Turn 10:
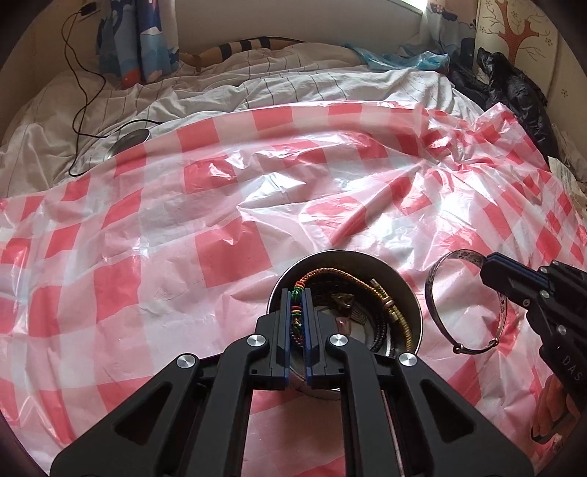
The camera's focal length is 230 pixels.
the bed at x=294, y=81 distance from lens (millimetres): 433
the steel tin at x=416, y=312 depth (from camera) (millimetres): 126
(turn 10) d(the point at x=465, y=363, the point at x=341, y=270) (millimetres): 137
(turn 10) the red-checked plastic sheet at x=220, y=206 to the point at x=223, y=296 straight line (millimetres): 93
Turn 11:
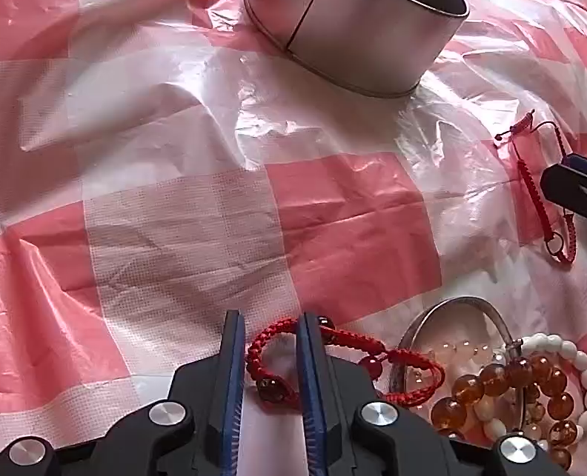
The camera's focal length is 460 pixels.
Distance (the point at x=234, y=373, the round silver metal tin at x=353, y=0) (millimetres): 141
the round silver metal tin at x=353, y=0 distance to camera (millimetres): 158
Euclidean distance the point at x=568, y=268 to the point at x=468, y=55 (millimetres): 133
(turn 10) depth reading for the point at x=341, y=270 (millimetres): 163
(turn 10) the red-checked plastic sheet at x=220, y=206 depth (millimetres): 214
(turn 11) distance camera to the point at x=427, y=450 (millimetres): 70
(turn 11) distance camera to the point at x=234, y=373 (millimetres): 95
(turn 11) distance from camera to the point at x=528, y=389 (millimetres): 148
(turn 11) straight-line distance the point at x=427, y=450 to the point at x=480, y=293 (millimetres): 110
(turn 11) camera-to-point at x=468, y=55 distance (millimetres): 239
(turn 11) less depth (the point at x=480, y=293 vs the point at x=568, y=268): point at x=480, y=293
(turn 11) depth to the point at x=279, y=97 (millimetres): 159
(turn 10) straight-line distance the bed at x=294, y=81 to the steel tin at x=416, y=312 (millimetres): 521
